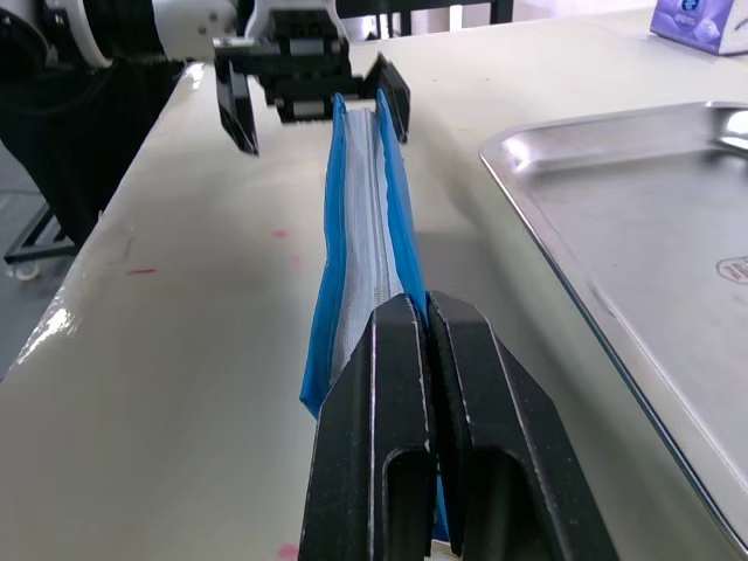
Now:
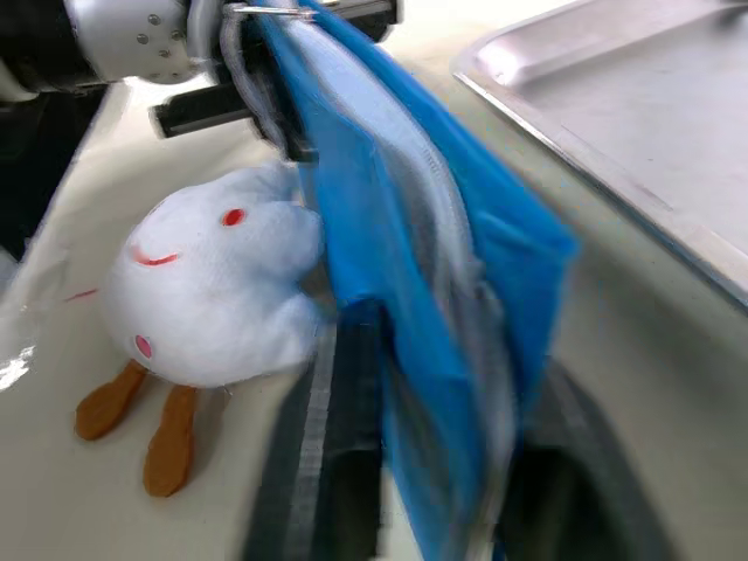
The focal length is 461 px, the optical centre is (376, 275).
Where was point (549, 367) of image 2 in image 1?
on the gripper
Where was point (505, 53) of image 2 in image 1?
[526, 145]
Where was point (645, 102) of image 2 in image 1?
[625, 214]
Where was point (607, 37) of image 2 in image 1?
[611, 150]
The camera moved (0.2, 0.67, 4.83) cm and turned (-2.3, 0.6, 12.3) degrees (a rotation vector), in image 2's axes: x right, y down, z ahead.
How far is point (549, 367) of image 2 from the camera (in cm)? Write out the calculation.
Match in image 1: it moves with the camera, so can't triangulate
Estimated depth ~ 6.5 cm
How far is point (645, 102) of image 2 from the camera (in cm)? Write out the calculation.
Match in image 1: (625, 214)
Lens distortion: small
Corrected for the turn = (625, 214) rotated by (2.3, -0.6, -12.3) degrees = (600, 144)
Shift in x = 600 - 645 = -45 px
Pixels from centre = 600 - 376 = 224 px
Depth = (focal length * move right - pixels from centre * move ahead) / shift = (461 * 0.2 - 224 * 4.83) / (-45) = (92.2 - 1081.92) / (-45) = -989.72 / (-45) = 22.0 cm
